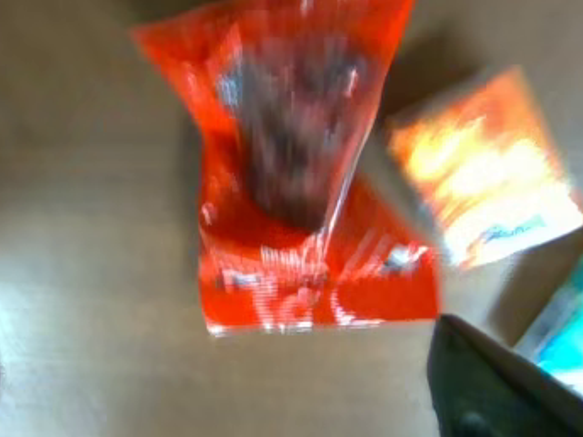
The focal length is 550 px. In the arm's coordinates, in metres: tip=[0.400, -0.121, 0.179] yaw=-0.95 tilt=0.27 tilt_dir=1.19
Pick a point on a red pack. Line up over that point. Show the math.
Red pack: at (273, 60)
Spot straight below the gripper: (264, 157)
Error right in the picture ≈ 0.003 m
Error up in the picture ≈ 0.041 m
Picture right, in the arm's axes = (cos(yaw), sin(yaw)) = (cos(-0.95), sin(-0.95)) = (0.582, -0.813)
Picture up, in the arm's axes = (-sin(yaw), cos(yaw)) = (0.813, 0.582)
Move = error right × picture right + error up × picture up = 0.003 × (0.582, -0.813) + 0.041 × (0.813, 0.582) = (0.035, 0.021) m
Goal = tip + move = (0.400, -0.121) + (0.035, 0.021) = (0.435, -0.100) m
Length of the move = √(0.035² + 0.021²) = 0.041 m
Already lined up (within 0.02 m)? 0.041 ≥ 0.02, so no
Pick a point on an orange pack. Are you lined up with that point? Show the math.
Orange pack: at (473, 151)
Spot straight below the gripper: (264, 157)
Error right in the picture ≈ 0.086 m
Error up in the picture ≈ 0.005 m
Picture right, in the arm's axes = (cos(yaw), sin(yaw)) = (cos(-0.95), sin(-0.95)) = (0.582, -0.813)
Picture up, in the arm's axes = (-sin(yaw), cos(yaw)) = (0.813, 0.582)
Move = error right × picture right + error up × picture up = 0.086 × (0.582, -0.813) + 0.005 × (0.813, 0.582) = (0.054, -0.067) m
Goal = tip + move = (0.400, -0.121) + (0.054, -0.067) = (0.454, -0.188) m
Length of the move = √(0.054² + (-0.067)²) = 0.086 m
Lined up (within 0.02 m)? 0.086 ≥ 0.02, so no
